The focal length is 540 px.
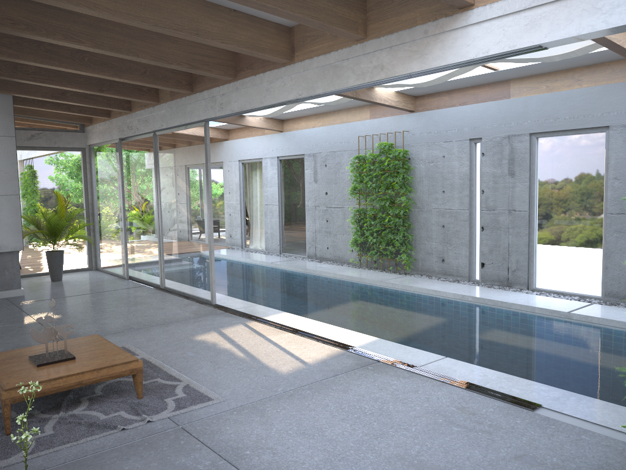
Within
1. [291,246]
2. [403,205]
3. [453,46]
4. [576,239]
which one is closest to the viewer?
[453,46]

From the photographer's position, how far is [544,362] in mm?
5462

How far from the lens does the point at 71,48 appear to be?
6.77 m

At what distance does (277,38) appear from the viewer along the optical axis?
5.90m

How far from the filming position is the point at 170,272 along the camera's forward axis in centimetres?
930

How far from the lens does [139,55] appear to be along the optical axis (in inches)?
241

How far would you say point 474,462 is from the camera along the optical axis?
11.3ft

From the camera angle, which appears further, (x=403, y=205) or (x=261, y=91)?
(x=403, y=205)

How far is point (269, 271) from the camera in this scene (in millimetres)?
11671

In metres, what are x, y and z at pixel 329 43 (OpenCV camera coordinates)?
(0.17, -1.96, 5.53)

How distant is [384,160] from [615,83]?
13.9 feet

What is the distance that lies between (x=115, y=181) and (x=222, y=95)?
450 cm

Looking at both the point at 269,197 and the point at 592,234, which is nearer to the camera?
the point at 592,234

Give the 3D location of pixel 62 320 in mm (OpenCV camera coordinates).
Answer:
(-3414, 1171, 7393)

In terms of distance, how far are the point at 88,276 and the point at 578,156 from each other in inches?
367

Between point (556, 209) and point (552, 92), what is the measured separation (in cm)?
178

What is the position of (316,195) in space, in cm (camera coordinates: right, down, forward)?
(9, -91, 1254)

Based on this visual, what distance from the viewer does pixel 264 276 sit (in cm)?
1105

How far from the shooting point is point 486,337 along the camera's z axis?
251 inches

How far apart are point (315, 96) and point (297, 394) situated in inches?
124

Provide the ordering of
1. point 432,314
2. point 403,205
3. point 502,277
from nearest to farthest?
point 432,314 < point 502,277 < point 403,205

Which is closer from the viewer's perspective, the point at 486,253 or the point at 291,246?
the point at 486,253

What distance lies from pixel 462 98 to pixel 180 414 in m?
7.40
